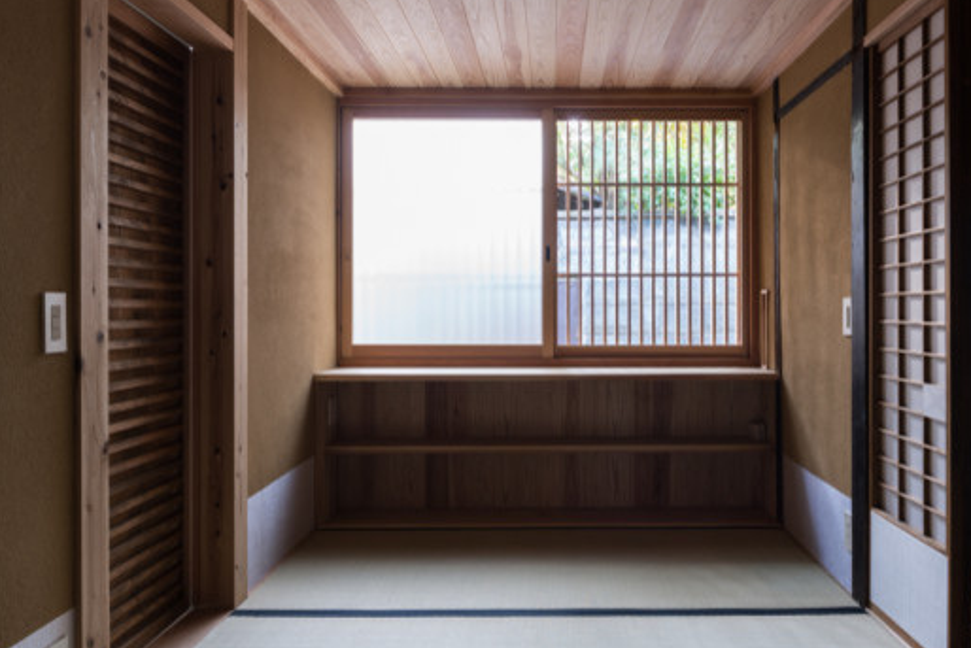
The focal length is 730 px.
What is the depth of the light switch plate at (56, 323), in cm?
181.4
